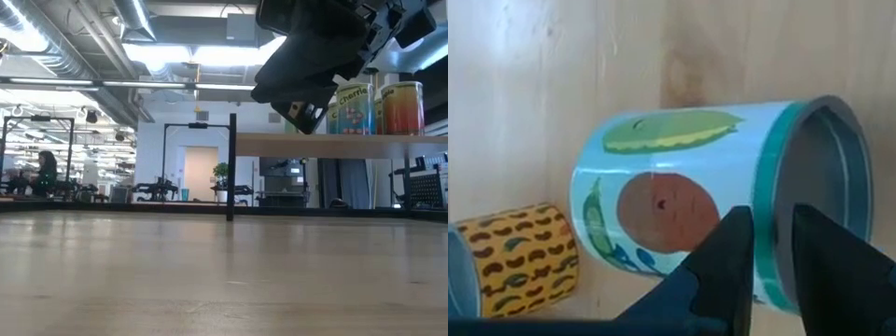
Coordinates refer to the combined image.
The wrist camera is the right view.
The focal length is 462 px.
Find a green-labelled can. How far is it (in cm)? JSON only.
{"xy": [691, 205], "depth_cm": 12.3}
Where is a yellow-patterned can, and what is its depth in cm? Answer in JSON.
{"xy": [508, 262], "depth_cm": 24.1}
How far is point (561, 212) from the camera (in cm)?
28.4
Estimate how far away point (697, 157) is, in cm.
12.5
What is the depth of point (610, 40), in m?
0.254
